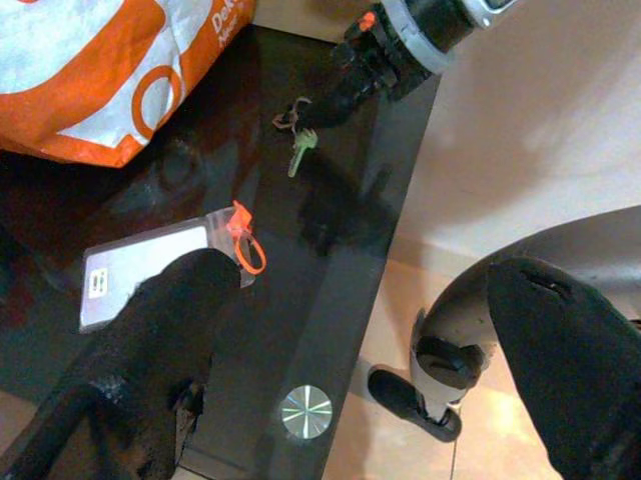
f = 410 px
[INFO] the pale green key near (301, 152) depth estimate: 0.342 meters
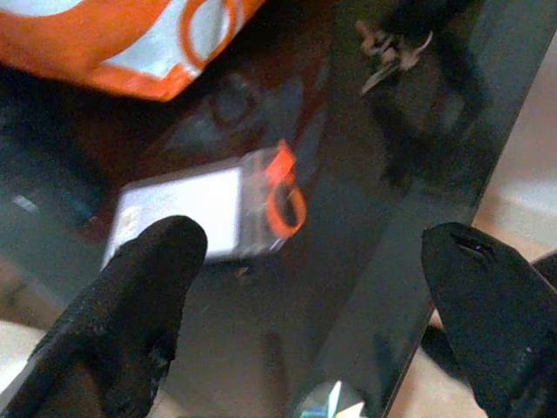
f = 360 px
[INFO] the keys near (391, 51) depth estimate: 0.252 meters
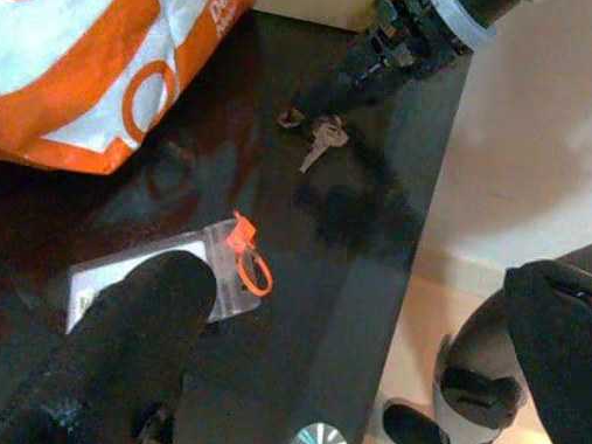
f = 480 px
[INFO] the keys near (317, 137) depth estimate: 0.364 meters
